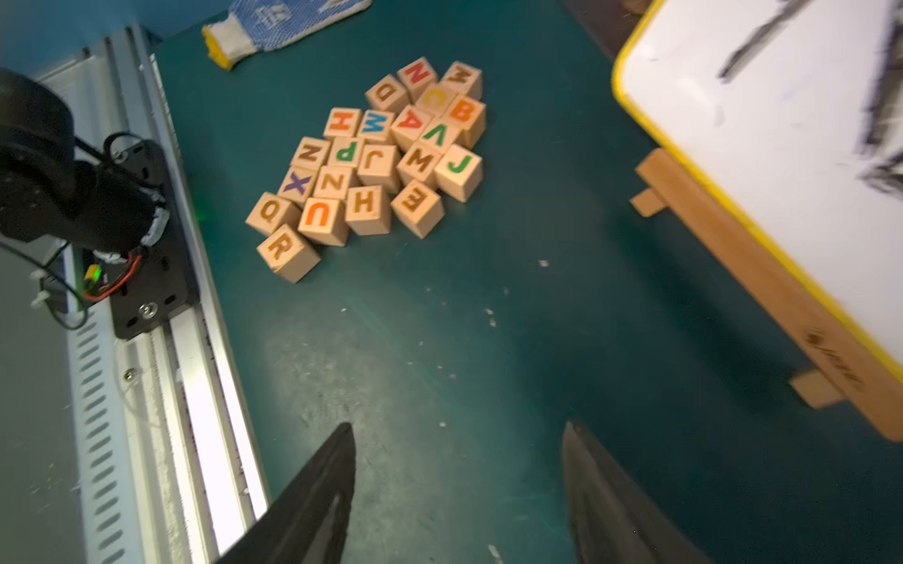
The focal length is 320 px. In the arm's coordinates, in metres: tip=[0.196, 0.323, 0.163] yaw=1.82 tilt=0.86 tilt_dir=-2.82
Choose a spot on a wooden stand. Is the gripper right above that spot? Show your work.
Wooden stand: pixel (807, 330)
Spot straight below the gripper: (475, 428)
Offset right in the image ≈ 0.199 m
Offset up in the image ≈ 0.053 m
Image right, in the arm's axes = (cos(yaw), sin(yaw)) = (cos(1.82), sin(1.82)) = (-0.247, 0.969)
Image up, in the arm's axes = (-sin(yaw), cos(yaw)) = (-0.969, -0.247)
Move = offset right × image right + offset up × image up = 0.199 × (-0.247, 0.969) + 0.053 × (-0.969, -0.247) = (-0.101, 0.180) m
New position = tip + move = (0.196, 0.323) + (-0.101, 0.180) = (0.095, 0.503) m
Distance to move = √((-0.101)² + 0.180²) = 0.206 m
Lined up (within 0.02 m)? 0.206 ≥ 0.02, so no
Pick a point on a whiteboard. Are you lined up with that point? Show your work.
Whiteboard: pixel (766, 134)
Spot straight below the gripper: (475, 428)
Offset right in the image ≈ 0.184 m
Offset up in the image ≈ 0.159 m
Image right, in the arm's axes = (cos(yaw), sin(yaw)) = (cos(1.82), sin(1.82)) = (-0.247, 0.969)
Image up, in the arm's axes = (-sin(yaw), cos(yaw)) = (-0.969, -0.247)
Move = offset right × image right + offset up × image up = 0.184 × (-0.247, 0.969) + 0.159 × (-0.969, -0.247) = (-0.200, 0.139) m
New position = tip + move = (0.196, 0.323) + (-0.200, 0.139) = (-0.004, 0.462) m
Distance to move = √((-0.200)² + 0.139²) = 0.244 m
Lined up (within 0.02 m)? 0.244 ≥ 0.02, so no
